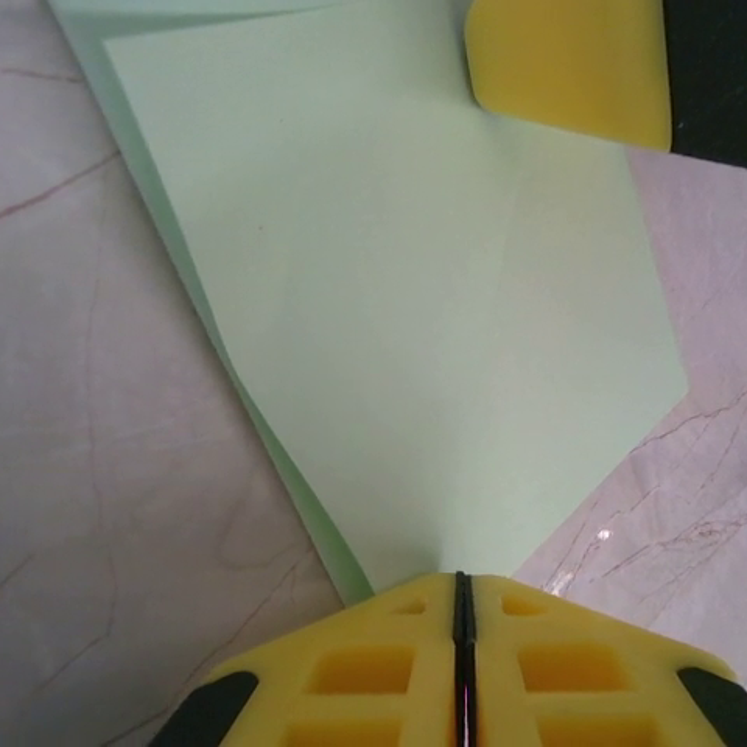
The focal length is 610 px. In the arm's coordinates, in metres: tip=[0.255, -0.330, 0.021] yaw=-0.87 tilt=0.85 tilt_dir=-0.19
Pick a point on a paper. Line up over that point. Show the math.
Paper: pixel (420, 276)
Spot straight below the gripper: (439, 598)
Offset right in the image ≈ -0.004 m
Offset up in the image ≈ 0.051 m
Image right, in the arm's axes = (cos(yaw), sin(yaw)) = (cos(-0.87), sin(-0.87)) = (0.645, -0.764)
Image up, in the arm's axes = (-sin(yaw), cos(yaw)) = (0.764, 0.645)
Move = offset right × image right + offset up × image up = -0.004 × (0.645, -0.764) + 0.051 × (0.764, 0.645) = (0.036, 0.036) m
Goal = tip + move = (0.255, -0.330) + (0.036, 0.036) = (0.291, -0.294) m
Length of the move = √(0.036² + 0.036²) = 0.051 m
Already lined up (within 0.02 m)? 0.051 ≥ 0.02, so no
